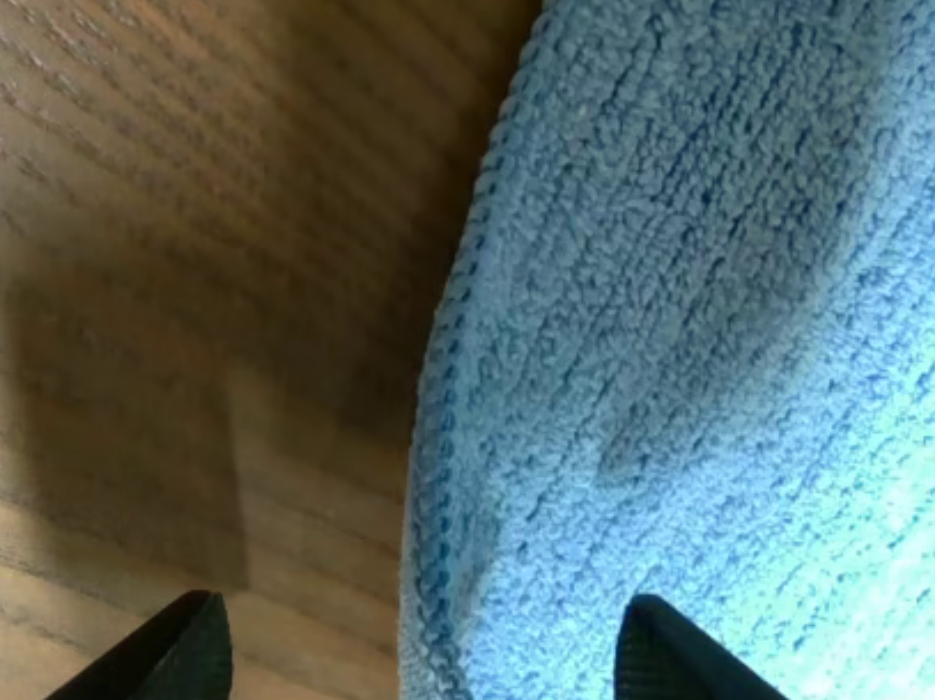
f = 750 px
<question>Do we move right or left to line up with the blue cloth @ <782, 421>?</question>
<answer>right</answer>
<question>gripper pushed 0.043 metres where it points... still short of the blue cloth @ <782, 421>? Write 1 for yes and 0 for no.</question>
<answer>0</answer>
